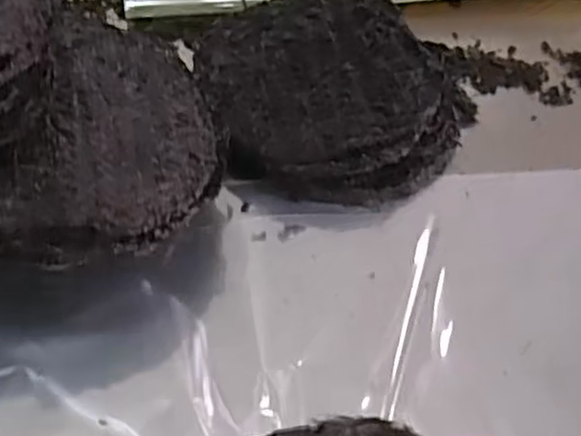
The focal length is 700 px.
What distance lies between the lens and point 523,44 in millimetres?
704

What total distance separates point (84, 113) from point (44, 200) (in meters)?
0.081

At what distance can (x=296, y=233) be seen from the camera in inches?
21.09

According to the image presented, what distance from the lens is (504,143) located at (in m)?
0.613

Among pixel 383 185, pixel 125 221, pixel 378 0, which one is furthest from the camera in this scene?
pixel 378 0

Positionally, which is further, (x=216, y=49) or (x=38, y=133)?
(x=216, y=49)

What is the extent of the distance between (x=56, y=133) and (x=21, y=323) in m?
0.131

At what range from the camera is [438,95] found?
568 millimetres

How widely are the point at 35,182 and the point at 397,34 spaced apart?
0.334 meters

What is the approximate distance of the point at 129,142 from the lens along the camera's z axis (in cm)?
46.5

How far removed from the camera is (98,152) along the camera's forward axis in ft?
1.480

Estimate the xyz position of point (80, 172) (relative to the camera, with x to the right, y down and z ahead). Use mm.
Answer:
(-129, -28, 436)

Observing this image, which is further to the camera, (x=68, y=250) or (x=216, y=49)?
(x=216, y=49)

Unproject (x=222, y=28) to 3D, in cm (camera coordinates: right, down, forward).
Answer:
(-5.9, -16.4, 61.7)

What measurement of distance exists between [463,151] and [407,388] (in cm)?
23.1

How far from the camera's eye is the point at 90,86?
1.588 feet

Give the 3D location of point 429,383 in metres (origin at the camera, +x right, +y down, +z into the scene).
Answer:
(0.093, 0.110, 0.462)

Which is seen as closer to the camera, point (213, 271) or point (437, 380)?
point (437, 380)

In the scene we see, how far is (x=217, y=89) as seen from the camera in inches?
22.50

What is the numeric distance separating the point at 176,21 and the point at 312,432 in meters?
0.459

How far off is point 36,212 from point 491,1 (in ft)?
1.816

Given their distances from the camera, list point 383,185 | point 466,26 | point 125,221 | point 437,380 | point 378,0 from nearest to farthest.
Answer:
point 125,221 < point 437,380 < point 383,185 < point 378,0 < point 466,26

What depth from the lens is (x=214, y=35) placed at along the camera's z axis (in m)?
0.607
